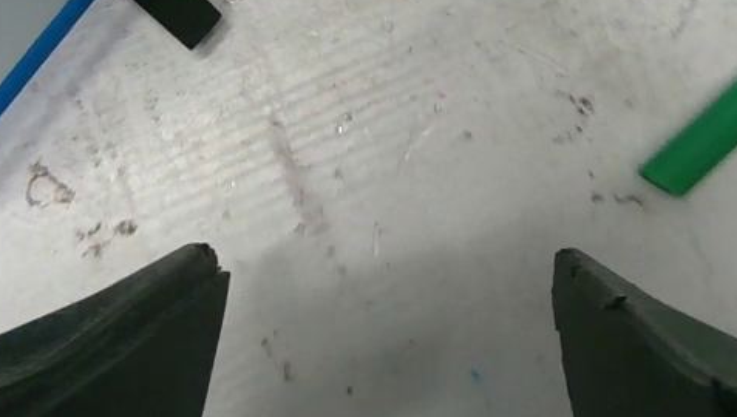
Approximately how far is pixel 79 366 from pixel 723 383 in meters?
0.08

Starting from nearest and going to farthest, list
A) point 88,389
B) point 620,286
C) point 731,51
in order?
point 88,389
point 620,286
point 731,51

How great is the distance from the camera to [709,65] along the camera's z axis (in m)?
0.18

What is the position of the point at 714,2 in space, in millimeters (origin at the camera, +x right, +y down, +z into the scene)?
(96, -57, 177)

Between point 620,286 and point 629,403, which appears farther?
point 620,286

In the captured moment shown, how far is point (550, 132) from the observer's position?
0.18m

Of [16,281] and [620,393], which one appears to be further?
[16,281]

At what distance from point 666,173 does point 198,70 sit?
130 mm

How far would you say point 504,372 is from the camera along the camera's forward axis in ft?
0.60

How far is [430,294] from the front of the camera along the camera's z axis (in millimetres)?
182

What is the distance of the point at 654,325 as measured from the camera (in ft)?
0.31

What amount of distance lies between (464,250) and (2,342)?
117 mm

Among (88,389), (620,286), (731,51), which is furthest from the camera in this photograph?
(731,51)

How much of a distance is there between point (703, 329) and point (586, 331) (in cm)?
2.4

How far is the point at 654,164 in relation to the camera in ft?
0.58

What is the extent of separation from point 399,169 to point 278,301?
0.05 metres

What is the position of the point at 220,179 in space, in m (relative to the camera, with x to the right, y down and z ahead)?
(-0.040, -0.008, 0.185)

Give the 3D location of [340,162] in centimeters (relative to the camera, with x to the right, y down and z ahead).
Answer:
(-0.7, -1.3, 18.3)

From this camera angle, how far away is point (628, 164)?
179 mm

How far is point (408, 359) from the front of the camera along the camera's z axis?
0.18m

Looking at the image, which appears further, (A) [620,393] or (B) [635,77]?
(B) [635,77]

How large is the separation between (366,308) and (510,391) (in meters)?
0.04

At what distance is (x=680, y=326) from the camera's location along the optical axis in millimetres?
94
